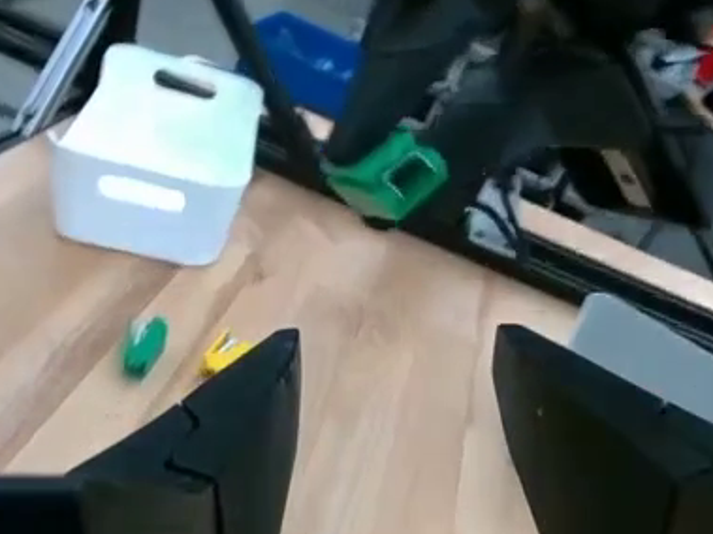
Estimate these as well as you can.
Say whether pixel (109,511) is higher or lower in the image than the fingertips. Pixel (109,511) is lower in the image.
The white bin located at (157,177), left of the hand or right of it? Left, as far as I can tell.
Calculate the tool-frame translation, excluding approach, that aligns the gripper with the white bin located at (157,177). Move the gripper 13.1 centimeters to the left and 4.4 centimeters down.
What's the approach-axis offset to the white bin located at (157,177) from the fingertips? Estimated 30.0 centimeters.
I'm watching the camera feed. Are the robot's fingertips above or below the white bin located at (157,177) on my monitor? The robot's fingertips appear below the white bin located at (157,177) in the 2D image.
